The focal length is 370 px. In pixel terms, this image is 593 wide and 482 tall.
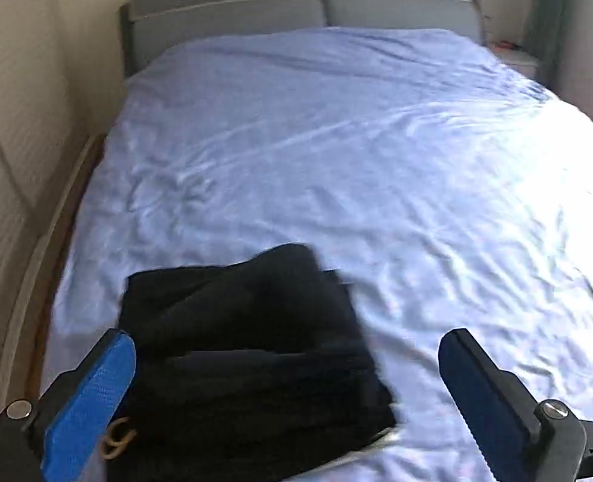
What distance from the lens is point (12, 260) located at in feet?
3.38

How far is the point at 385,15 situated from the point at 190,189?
131.7 cm

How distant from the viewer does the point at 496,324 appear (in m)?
0.52

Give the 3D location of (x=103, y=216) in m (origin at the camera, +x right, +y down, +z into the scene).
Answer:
(-0.418, -0.050, 0.732)

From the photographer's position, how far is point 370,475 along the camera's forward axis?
0.38m

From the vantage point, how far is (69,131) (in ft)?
5.07

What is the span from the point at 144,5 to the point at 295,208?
4.246 feet

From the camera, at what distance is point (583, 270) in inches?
22.98

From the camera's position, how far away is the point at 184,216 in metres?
0.69

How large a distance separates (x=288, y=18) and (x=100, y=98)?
108.7cm

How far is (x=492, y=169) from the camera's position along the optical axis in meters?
0.80

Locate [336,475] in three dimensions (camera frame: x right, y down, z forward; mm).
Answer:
(50, 281, 382)

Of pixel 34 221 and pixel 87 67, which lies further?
pixel 87 67

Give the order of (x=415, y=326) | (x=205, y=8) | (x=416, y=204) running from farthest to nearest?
(x=205, y=8) > (x=416, y=204) > (x=415, y=326)

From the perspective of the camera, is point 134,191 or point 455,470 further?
point 134,191

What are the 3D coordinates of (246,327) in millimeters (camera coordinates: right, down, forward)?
(-53, 92, 387)

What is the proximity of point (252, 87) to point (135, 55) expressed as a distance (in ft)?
2.21

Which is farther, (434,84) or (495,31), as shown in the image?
(495,31)

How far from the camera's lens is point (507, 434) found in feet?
0.24

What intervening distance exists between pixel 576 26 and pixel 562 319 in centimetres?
215.0

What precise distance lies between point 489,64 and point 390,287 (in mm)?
1347

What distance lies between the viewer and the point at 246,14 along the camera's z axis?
135.9 centimetres

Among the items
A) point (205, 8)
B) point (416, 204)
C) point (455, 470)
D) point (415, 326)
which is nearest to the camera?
point (455, 470)
